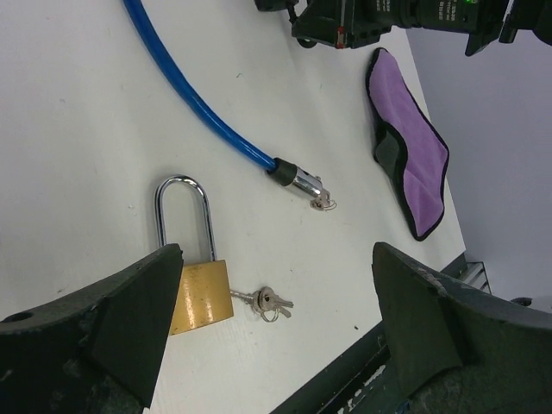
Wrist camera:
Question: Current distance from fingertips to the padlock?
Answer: 117 mm

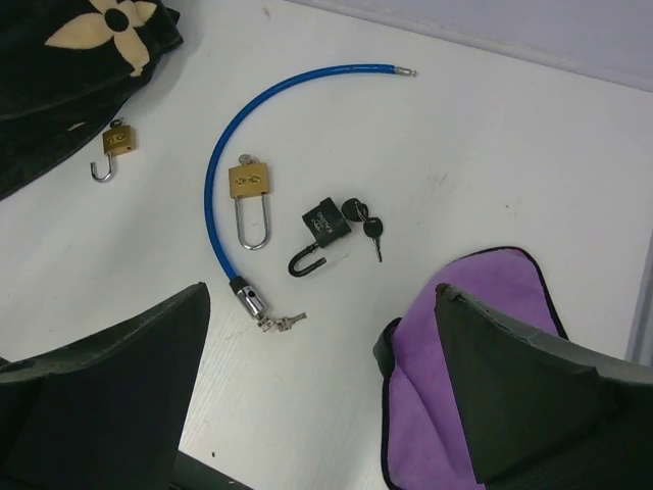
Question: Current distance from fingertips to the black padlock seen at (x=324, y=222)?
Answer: 389 mm

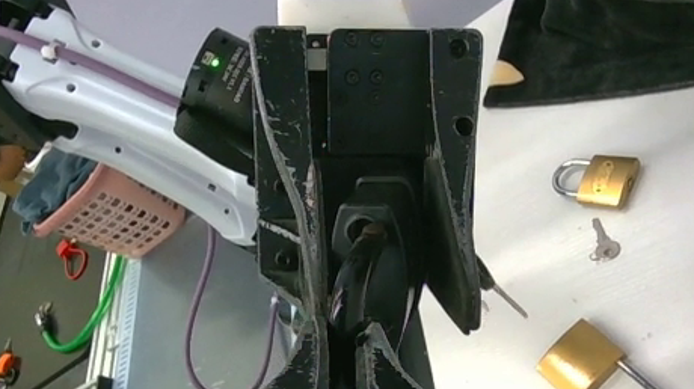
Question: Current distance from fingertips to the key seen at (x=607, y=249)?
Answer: 414 mm

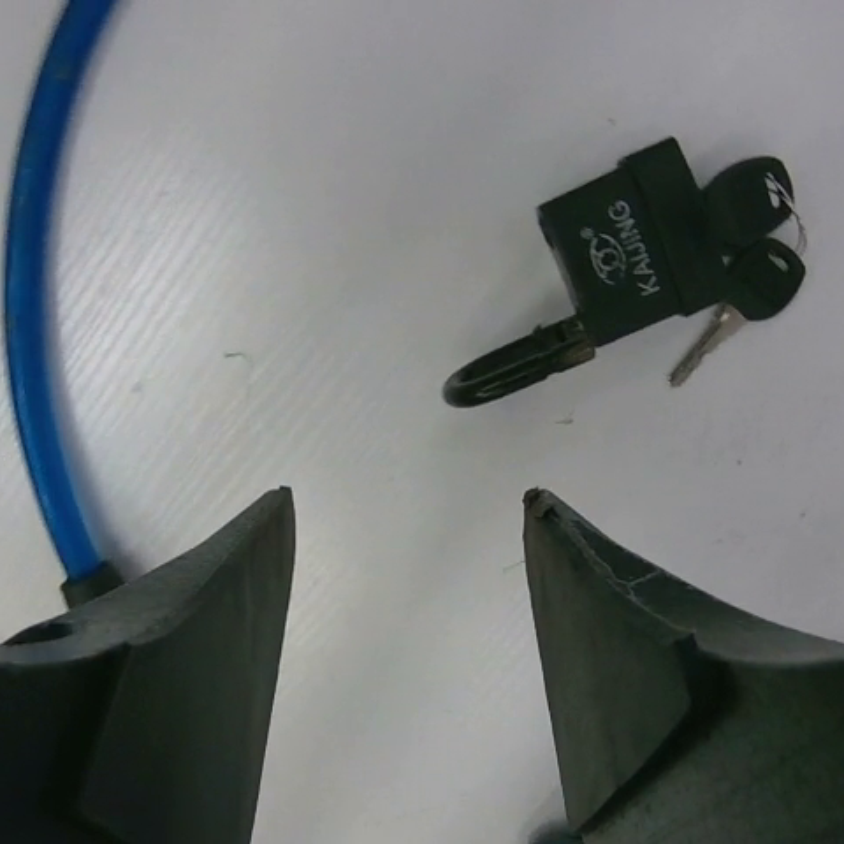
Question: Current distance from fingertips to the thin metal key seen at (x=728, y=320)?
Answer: 168 mm

